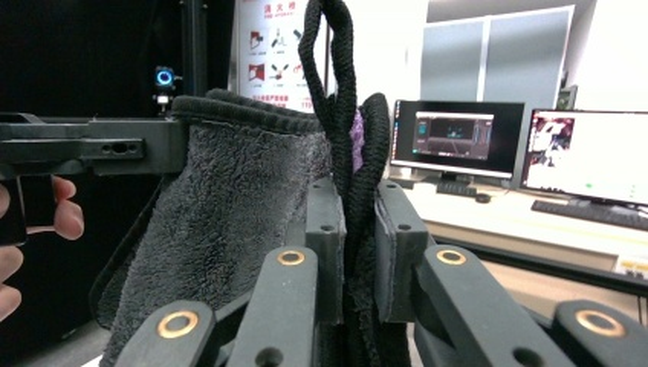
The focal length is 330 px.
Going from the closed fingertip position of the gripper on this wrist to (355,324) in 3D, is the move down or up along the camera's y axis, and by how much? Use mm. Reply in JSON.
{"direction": "down", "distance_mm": 30}

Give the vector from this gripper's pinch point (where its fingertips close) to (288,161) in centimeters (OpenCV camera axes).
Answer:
(-2.4, -1.8, 3.3)

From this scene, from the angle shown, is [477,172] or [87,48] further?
[477,172]

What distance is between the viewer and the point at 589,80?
2402mm

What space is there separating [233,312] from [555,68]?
193.9 cm

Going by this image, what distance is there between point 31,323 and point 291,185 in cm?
165.3

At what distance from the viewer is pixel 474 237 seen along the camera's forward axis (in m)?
1.246

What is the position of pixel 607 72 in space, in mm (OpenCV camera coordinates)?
(2029, -796, 2344)

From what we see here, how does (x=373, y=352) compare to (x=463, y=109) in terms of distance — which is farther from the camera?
(x=463, y=109)

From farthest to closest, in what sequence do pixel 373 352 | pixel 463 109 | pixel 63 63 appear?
pixel 463 109
pixel 63 63
pixel 373 352

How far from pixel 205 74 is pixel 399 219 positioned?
5.255ft

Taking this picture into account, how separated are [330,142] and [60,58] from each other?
1.443 metres

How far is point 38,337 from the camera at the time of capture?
1.292 m

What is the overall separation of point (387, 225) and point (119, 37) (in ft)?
5.115

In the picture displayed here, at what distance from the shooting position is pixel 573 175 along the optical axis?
1360 mm

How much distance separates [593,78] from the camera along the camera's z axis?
238.6cm

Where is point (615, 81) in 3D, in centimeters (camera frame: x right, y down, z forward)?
(207.5, -72.7, 233.5)

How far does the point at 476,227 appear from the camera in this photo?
1230mm

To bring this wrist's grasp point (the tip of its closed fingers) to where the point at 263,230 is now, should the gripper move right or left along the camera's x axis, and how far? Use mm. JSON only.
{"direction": "left", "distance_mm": 33}

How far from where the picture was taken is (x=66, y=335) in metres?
1.386

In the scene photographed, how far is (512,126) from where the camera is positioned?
1.501 metres

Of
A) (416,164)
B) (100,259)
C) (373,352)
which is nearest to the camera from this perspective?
(373,352)

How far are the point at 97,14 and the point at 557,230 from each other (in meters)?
1.810

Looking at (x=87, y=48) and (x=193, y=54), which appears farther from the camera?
(x=193, y=54)

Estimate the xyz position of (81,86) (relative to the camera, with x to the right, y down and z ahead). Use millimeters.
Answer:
(-885, -360, 1208)

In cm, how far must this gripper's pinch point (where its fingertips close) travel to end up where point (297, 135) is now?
5.2

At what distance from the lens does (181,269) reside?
5.59 inches
